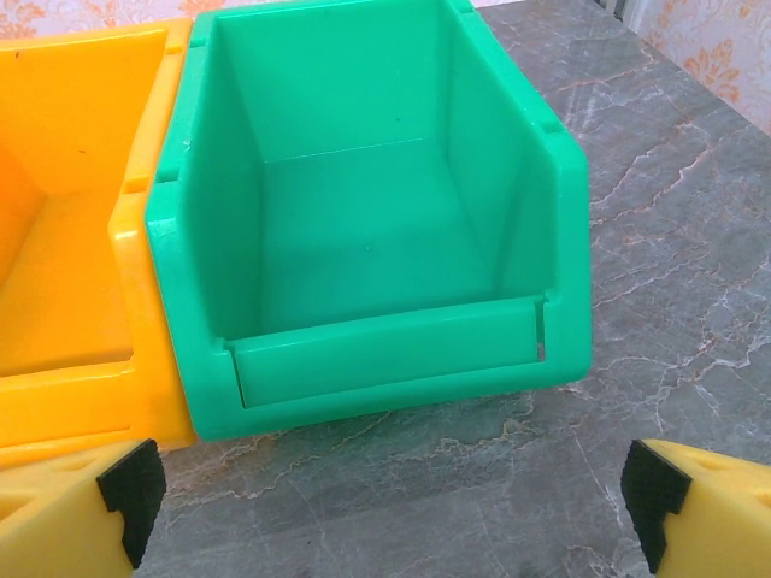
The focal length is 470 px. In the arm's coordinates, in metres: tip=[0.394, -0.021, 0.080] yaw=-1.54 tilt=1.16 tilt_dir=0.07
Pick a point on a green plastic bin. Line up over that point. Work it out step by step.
Green plastic bin: at (386, 361)
Where the gripper would land: (410, 538)
Error right in the image ≈ -0.005 m
Error up in the image ≈ 0.039 m
Image right, in the arm's axes = (cos(yaw), sin(yaw)) = (cos(-1.54), sin(-1.54)) = (0.031, -1.000)
Image up, in the arm's axes = (-sin(yaw), cos(yaw)) = (1.000, 0.031)
Move = error right × image right + error up × image up = -0.005 × (0.031, -1.000) + 0.039 × (1.000, 0.031) = (0.039, 0.006) m
New position = tip + move = (0.394, -0.021) + (0.039, 0.006) = (0.433, -0.015) m
Length of the move = √(0.039² + 0.006²) = 0.039 m
Already lined up (within 0.02 m)? 0.039 ≥ 0.02, so no
